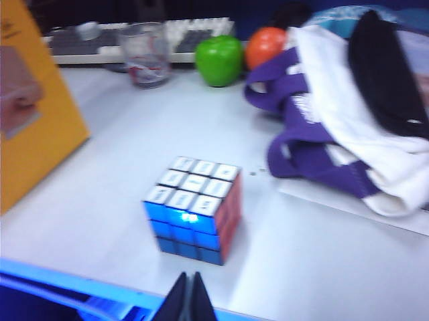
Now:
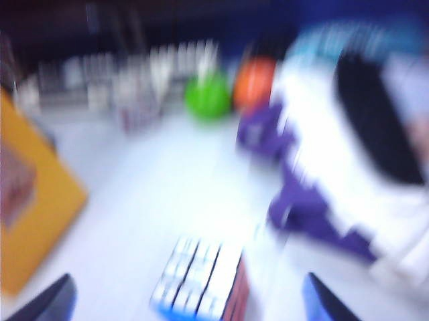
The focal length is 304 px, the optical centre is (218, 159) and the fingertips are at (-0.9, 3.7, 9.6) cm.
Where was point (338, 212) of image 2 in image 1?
[340, 140]
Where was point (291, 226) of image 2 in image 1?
[290, 162]
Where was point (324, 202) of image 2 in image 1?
[328, 135]
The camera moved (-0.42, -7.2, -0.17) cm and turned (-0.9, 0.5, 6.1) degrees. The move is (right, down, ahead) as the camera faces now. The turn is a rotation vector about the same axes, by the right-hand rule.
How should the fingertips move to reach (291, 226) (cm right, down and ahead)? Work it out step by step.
Match in image 1: (290, 162)
Lens distortion: small
Without the rotation = (290, 162) rotated by (0.9, -0.5, -6.1) degrees = (287, 150)
Shift in y = 150 − 226 = -76 px
Pixels from centre = 150 − 159 = -9 px
Depth = (focal length × move down − pixels from centre × move ahead) ÷ shift = (304 × (-7.2) − (-9) × (-0.17)) ÷ (-76) = (-2188.8 − 1.53) ÷ (-76) = -2190.33 ÷ (-76) = 28.8 cm
Right of the camera = (x − centre x) × depth ÷ focal length = (291 − 218) × 28.8 ÷ 304 = 6.9 cm
Down from the camera = (y − centre y) × depth ÷ focal length = (226 − 159) × 28.8 ÷ 304 = 6.3 cm
From the fingertips = (right, down, depth) − fingertips = (6.9, 6.3, 28.8) − (-0.9, 3.7, 9.6) = (7.8, 2.6, 19.2) cm
Between the fingers? no
